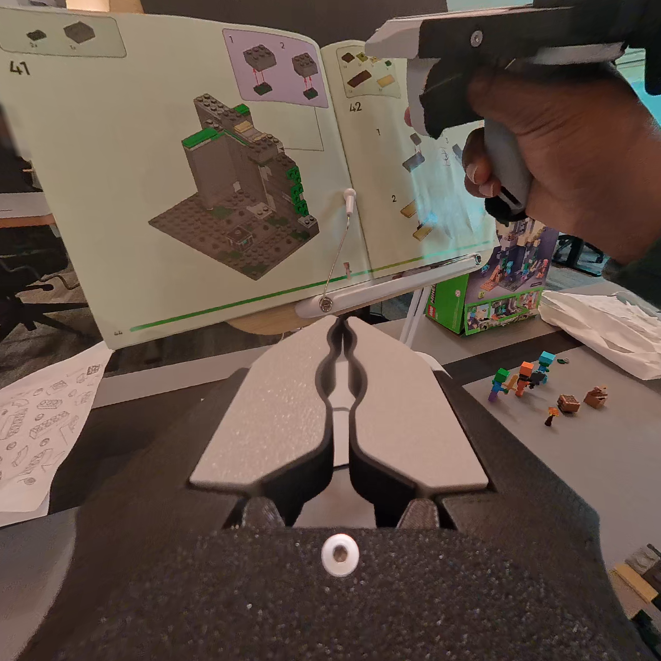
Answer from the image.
camera to the spot at (364, 428) distance pls
Answer in cm.
Answer: 7.5 cm
What depth would a depth sensor at the camera report for the spot at (56, 60), in cm?
Answer: 17.5 cm
In this image, is the spot at (410, 256) over 63 cm away from the camera? Yes or no?
Answer: no
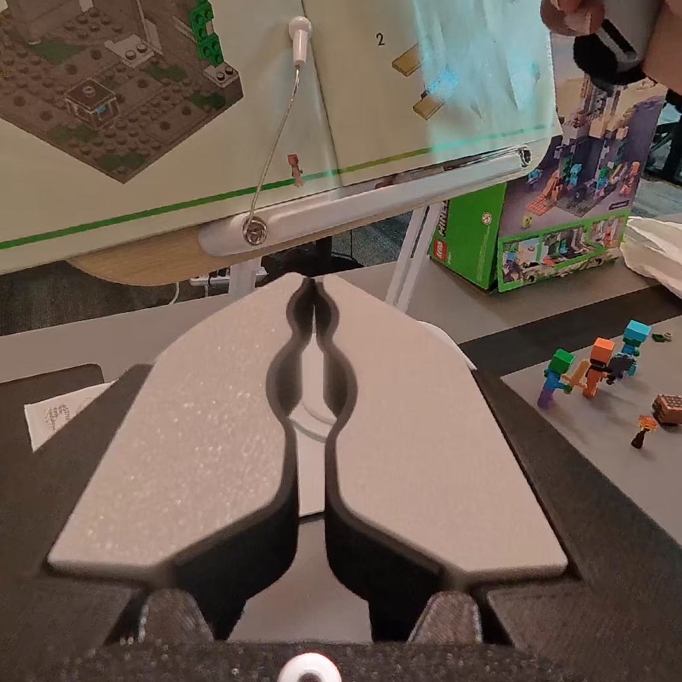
camera to the spot at (653, 183) distance pls
Answer in cm.
Answer: 305.6 cm
What depth would a depth sensor at the camera report for the spot at (459, 357), in cm?
Answer: 10.0 cm
In this image, is the spot at (649, 198) over 200 cm away from the camera? Yes or no?
Answer: yes
